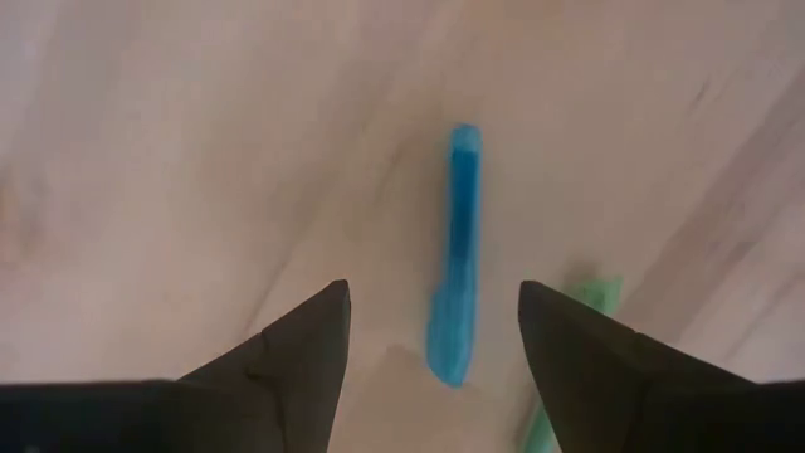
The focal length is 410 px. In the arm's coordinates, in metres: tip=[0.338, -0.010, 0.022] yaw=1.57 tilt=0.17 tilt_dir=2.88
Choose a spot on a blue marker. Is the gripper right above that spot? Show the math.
Blue marker: pixel (455, 269)
Spot straight below the gripper: (425, 262)
Offset right in the image ≈ 0.010 m
Offset up in the image ≈ -0.002 m
Image right, in the arm's axes = (cos(yaw), sin(yaw)) = (cos(1.57), sin(1.57)) = (0.001, 1.000)
Image up, in the arm's axes = (-sin(yaw), cos(yaw)) = (-1.000, 0.001)
Move = offset right × image right + offset up × image up = 0.010 × (0.001, 1.000) + (-0.002) × (-1.000, 0.001) = (0.002, 0.010) m
Goal = tip + move = (0.338, -0.010) + (0.002, 0.010) = (0.340, 0.000) m
Distance to move = √(0.002² + 0.010²) = 0.010 m
Lined up (within 0.02 m)? 0.010 < 0.02, so yes
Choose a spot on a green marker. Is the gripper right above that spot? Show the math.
Green marker: pixel (604, 295)
Spot straight below the gripper: (425, 262)
Offset right in the image ≈ 0.067 m
Offset up in the image ≈ -0.013 m
Image right, in the arm's axes = (cos(yaw), sin(yaw)) = (cos(1.57), sin(1.57)) = (0.001, 1.000)
Image up, in the arm's axes = (-sin(yaw), cos(yaw)) = (-1.000, 0.001)
Move = offset right × image right + offset up × image up = 0.067 × (0.001, 1.000) + (-0.013) × (-1.000, 0.001) = (0.013, 0.067) m
Goal = tip + move = (0.338, -0.010) + (0.013, 0.067) = (0.351, 0.057) m
Distance to move = √(0.013² + 0.067²) = 0.068 m
Lined up (within 0.02 m)? 0.068 ≥ 0.02, so no
